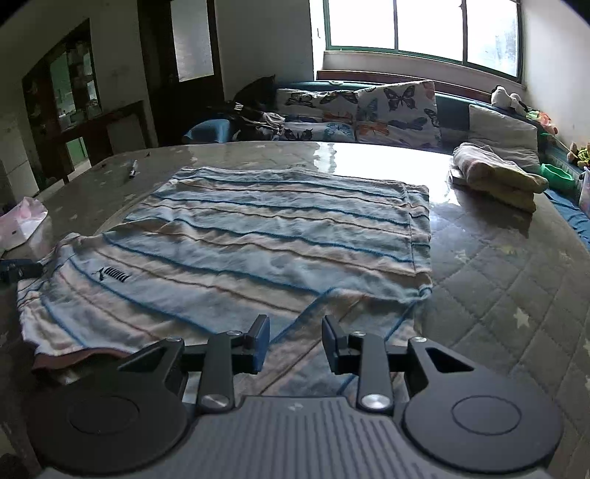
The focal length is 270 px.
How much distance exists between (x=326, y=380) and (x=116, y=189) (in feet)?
1.795

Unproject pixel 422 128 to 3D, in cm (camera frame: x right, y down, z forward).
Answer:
(85.4, -86.1, 156.5)

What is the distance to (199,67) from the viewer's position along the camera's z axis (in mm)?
2242

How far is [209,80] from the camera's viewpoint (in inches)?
84.36

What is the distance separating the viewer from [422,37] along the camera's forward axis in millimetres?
1824

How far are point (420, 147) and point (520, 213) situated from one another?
1.487 m

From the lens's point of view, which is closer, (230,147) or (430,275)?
(430,275)

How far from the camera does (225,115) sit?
5.175ft

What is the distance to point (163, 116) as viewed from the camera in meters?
2.412

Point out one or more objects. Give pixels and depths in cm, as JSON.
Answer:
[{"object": "pen", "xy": [133, 168], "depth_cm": 54.1}, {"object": "quilted table", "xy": [516, 295], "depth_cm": 20.8}]

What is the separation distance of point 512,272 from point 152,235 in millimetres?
424

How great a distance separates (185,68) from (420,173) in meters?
2.927

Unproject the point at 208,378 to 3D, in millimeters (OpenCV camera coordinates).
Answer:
(-24, 34, 69)

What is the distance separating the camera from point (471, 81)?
6.004ft

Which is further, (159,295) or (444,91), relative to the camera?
(444,91)

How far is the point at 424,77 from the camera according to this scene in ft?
6.502

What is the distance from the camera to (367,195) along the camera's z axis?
34.7 cm

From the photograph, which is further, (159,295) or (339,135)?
(339,135)
